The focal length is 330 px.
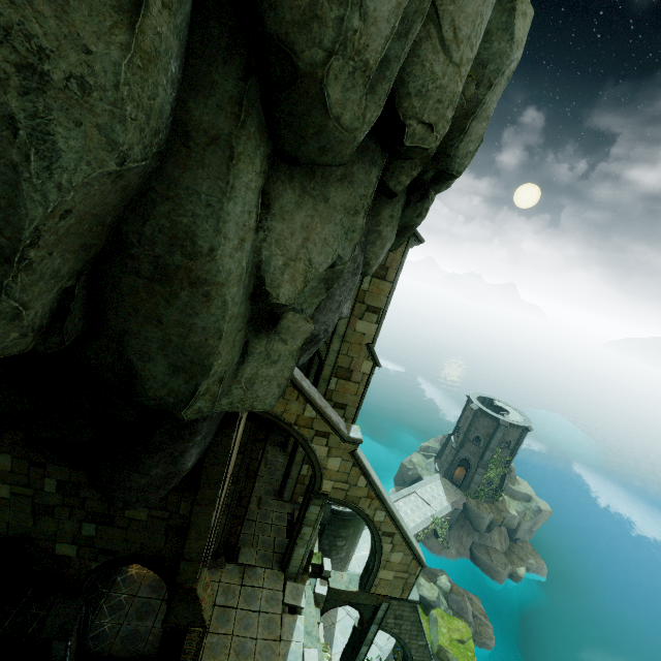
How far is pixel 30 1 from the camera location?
2205 millimetres

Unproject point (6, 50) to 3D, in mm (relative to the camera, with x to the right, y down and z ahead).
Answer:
(-2183, -1891, 2229)

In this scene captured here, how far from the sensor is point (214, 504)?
27.8 ft

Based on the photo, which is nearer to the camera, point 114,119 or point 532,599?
point 114,119

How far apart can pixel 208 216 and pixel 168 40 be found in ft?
5.29

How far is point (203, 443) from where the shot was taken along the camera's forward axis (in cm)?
757

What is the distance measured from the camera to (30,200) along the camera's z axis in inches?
102

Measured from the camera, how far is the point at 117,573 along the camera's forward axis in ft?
42.2

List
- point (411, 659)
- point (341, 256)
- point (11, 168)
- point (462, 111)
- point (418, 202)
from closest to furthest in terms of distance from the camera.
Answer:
point (11, 168), point (341, 256), point (462, 111), point (418, 202), point (411, 659)

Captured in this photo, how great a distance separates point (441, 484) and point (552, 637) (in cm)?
2031

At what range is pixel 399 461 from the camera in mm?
52344

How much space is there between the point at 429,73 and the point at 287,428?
36.8 feet

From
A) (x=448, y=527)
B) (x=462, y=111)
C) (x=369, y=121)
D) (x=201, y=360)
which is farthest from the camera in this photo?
(x=448, y=527)

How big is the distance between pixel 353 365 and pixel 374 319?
99.8 inches

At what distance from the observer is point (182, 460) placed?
715 cm

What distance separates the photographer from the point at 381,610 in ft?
51.9

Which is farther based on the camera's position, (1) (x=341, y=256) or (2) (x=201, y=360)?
(1) (x=341, y=256)

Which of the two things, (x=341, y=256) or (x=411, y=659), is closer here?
(x=341, y=256)

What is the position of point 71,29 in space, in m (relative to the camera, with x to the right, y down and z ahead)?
(-1.84, -2.14, 2.35)

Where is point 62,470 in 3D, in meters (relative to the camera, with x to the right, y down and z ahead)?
(-6.49, 3.39, 8.00)

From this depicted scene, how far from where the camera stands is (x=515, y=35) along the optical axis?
258 inches

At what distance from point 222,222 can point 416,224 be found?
6373 millimetres

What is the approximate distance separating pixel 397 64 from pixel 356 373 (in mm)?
13843
